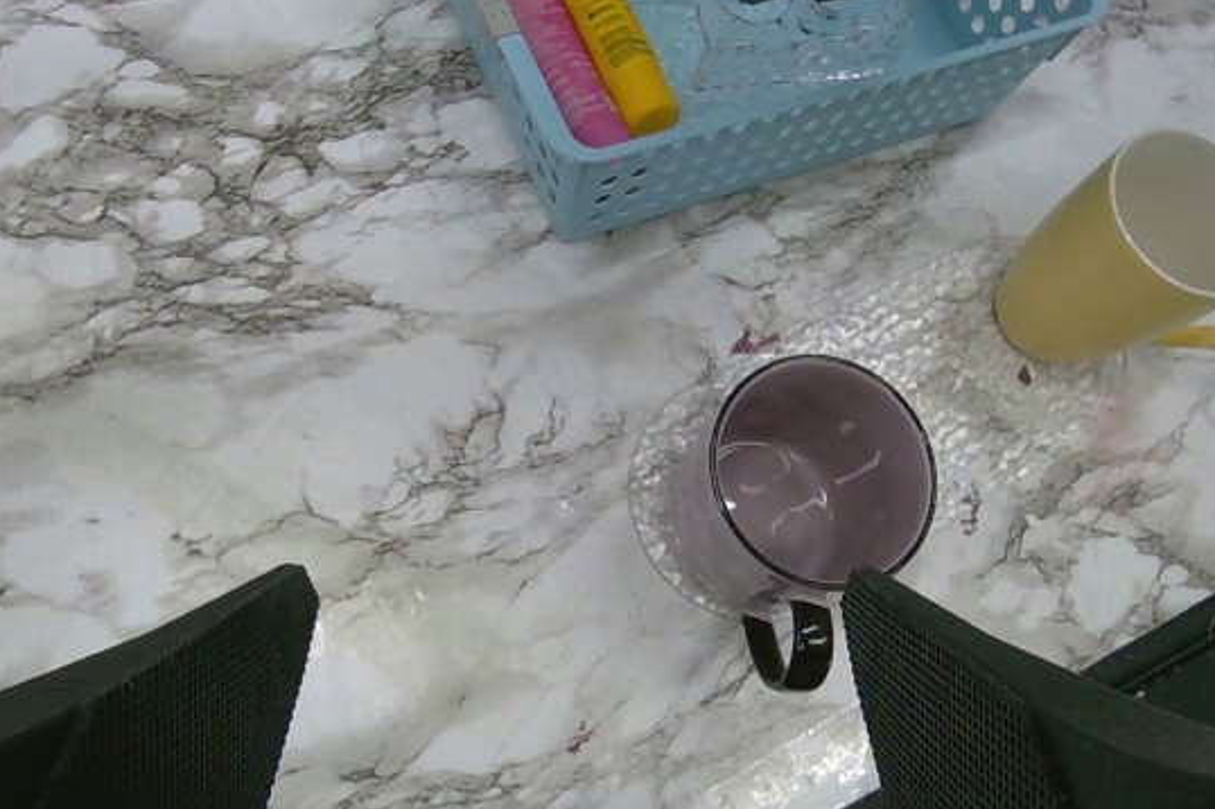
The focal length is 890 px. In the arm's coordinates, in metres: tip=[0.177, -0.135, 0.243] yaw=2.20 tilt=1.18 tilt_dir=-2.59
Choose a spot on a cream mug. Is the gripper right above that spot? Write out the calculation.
Cream mug: at (1164, 233)
Where the gripper would land: (501, 686)
Gap right in the image ≈ 0.301 m
Gap up in the image ≈ 0.208 m
Image right, in the arm's axes = (cos(yaw), sin(yaw)) = (cos(2.20), sin(2.20)) = (-0.589, 0.808)
Image up, in the arm's axes = (-sin(yaw), cos(yaw)) = (-0.808, -0.589)
Move = gap right × image right + gap up × image up = 0.301 × (-0.589, 0.808) + 0.208 × (-0.808, -0.589) = (-0.345, 0.121) m
Target = tip + move = (0.177, -0.135) + (-0.345, 0.121) = (-0.168, -0.014) m
Distance to move = √((-0.345)² + 0.121²) = 0.366 m
Lined up (within 0.02 m)? 0.366 ≥ 0.02, so no
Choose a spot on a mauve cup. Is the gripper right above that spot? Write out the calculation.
Mauve cup: at (807, 486)
Where the gripper would land: (501, 686)
Gap right in the image ≈ 0.134 m
Gap up in the image ≈ 0.089 m
Image right, in the arm's axes = (cos(yaw), sin(yaw)) = (cos(2.20), sin(2.20)) = (-0.589, 0.808)
Image up, in the arm's axes = (-sin(yaw), cos(yaw)) = (-0.808, -0.589)
Move = gap right × image right + gap up × image up = 0.134 × (-0.589, 0.808) + 0.089 × (-0.808, -0.589) = (-0.151, 0.056) m
Target = tip + move = (0.177, -0.135) + (-0.151, 0.056) = (0.026, -0.079) m
Distance to move = √((-0.151)² + 0.056²) = 0.161 m
Lined up (within 0.02 m)? 0.161 ≥ 0.02, so no
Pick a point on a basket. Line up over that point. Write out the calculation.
Basket: at (843, 127)
Where the gripper would land: (501, 686)
Gap right in the image ≈ 0.152 m
Gap up in the image ≈ 0.263 m
Image right, in the arm's axes = (cos(yaw), sin(yaw)) = (cos(2.20), sin(2.20)) = (-0.589, 0.808)
Image up, in the arm's axes = (-sin(yaw), cos(yaw)) = (-0.808, -0.589)
Move = gap right × image right + gap up × image up = 0.152 × (-0.589, 0.808) + 0.263 × (-0.808, -0.589) = (-0.302, -0.032) m
Target = tip + move = (0.177, -0.135) + (-0.302, -0.032) = (-0.125, -0.167) m
Distance to move = √((-0.302)² + (-0.032)²) = 0.304 m
Lined up before the move (within 0.02 m)? 0.304 ≥ 0.02, so no
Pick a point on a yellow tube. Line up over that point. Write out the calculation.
Yellow tube: at (617, 41)
Where the gripper would land: (501, 686)
Gap right in the image ≈ 0.042 m
Gap up in the image ≈ 0.304 m
Image right, in the arm's axes = (cos(yaw), sin(yaw)) = (cos(2.20), sin(2.20)) = (-0.589, 0.808)
Image up, in the arm's axes = (-sin(yaw), cos(yaw)) = (-0.808, -0.589)
Move = gap right × image right + gap up × image up = 0.042 × (-0.589, 0.808) + 0.304 × (-0.808, -0.589) = (-0.270, -0.145) m
Target = tip + move = (0.177, -0.135) + (-0.270, -0.145) = (-0.093, -0.280) m
Distance to move = √((-0.270)² + (-0.145)²) = 0.306 m
Lined up before the move (within 0.02 m)? 0.306 ≥ 0.02, so no
